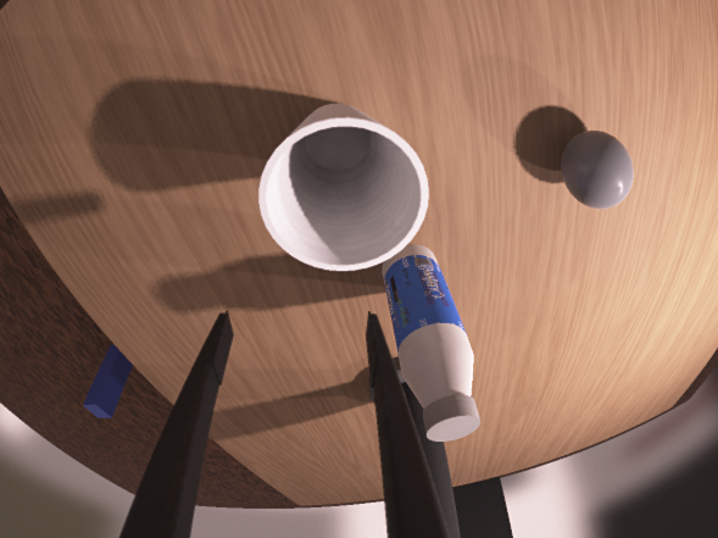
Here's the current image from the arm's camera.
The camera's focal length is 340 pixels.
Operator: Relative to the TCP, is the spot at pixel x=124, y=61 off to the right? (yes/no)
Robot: no
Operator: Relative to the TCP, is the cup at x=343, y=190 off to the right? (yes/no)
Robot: yes
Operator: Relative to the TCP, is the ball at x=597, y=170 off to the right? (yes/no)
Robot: yes
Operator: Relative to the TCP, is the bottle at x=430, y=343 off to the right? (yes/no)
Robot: yes
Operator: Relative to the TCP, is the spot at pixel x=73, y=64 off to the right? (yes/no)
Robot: no
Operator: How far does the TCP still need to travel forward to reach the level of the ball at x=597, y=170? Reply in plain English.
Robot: Counting only the direction the gripper points, the ball at x=597, y=170 is ahead of the jaw tips by 0.079 m.
